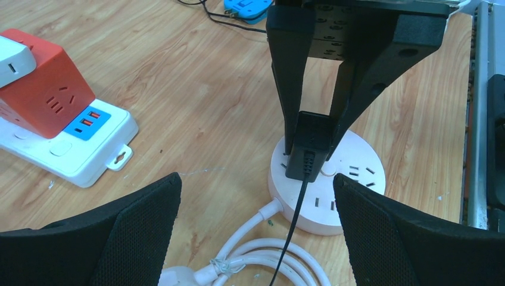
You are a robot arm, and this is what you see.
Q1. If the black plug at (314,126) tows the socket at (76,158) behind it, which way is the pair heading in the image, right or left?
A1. right

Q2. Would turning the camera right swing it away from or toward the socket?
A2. away from

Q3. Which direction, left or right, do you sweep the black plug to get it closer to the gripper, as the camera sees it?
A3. left

